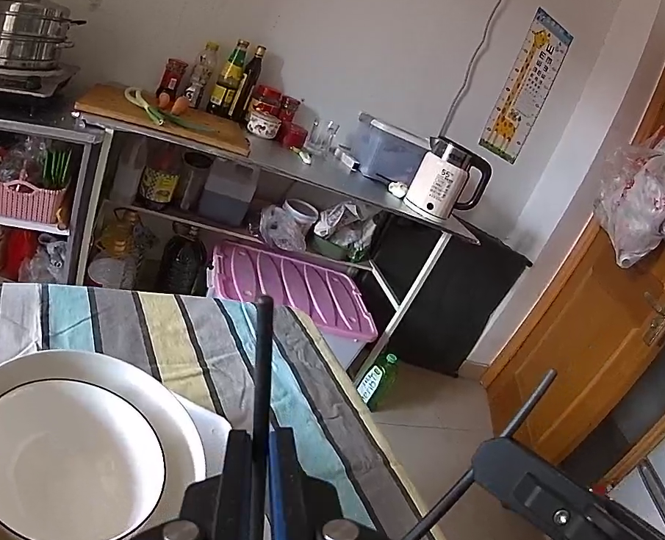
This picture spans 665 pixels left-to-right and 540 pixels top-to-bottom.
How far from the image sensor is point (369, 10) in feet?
4.451

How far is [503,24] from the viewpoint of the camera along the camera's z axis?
58.87 inches

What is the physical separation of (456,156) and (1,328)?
1.196 m

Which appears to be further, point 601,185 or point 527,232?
point 527,232

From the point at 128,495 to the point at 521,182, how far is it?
6.717 feet

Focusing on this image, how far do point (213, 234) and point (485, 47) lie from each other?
125.9 centimetres

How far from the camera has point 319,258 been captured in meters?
1.598

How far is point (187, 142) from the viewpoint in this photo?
978 mm

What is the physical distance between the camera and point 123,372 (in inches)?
10.52

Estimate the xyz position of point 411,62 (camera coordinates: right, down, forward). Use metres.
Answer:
(0.303, -0.745, 1.490)

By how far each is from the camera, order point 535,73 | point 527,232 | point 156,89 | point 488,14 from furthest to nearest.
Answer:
point 527,232, point 535,73, point 488,14, point 156,89

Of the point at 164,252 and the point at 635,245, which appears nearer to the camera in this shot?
the point at 635,245

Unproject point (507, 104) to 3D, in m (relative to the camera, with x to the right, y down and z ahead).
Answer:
(0.738, -0.689, 1.691)

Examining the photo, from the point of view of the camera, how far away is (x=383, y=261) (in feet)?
5.554

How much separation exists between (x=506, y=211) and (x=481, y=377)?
2.710ft

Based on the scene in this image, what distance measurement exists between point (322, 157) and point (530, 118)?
100.5 centimetres

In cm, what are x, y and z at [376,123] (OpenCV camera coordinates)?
(14.8, -45.9, 137.2)

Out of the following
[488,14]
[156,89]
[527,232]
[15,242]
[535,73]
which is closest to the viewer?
[15,242]

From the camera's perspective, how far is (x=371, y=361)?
60.88 inches

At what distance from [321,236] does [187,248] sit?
1.509 ft

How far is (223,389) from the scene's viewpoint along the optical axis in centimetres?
40.8

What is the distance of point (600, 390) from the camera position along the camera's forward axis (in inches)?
51.98

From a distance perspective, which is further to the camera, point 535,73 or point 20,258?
point 535,73
